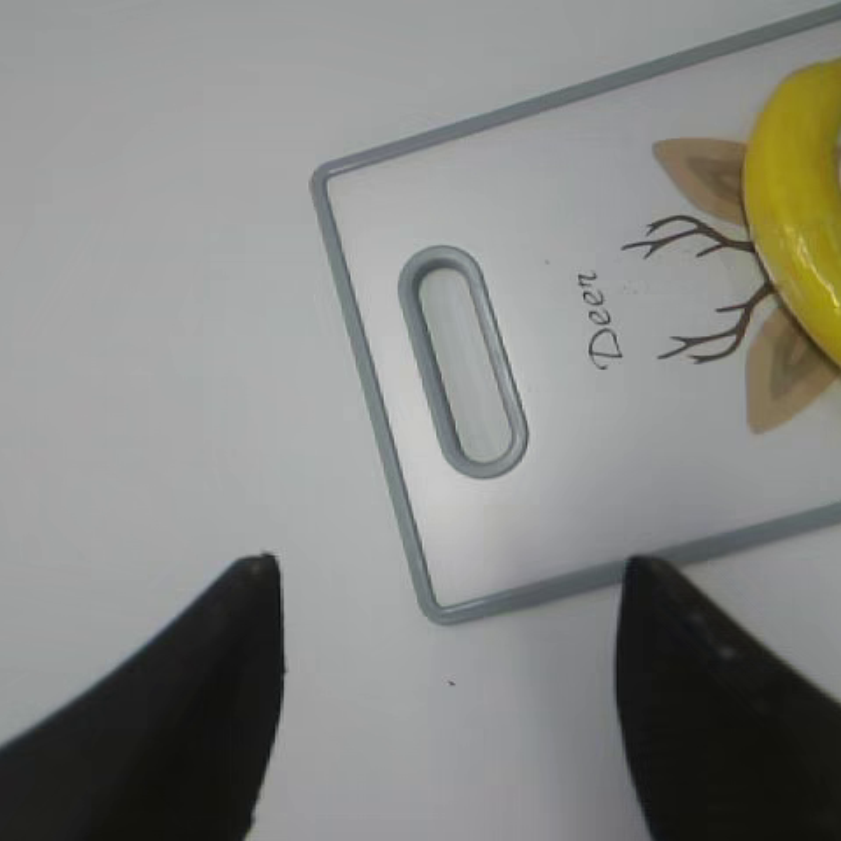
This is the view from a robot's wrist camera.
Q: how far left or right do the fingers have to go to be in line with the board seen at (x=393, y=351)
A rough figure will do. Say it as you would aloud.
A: left by two centimetres
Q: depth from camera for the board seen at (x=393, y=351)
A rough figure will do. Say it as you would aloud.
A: forty centimetres
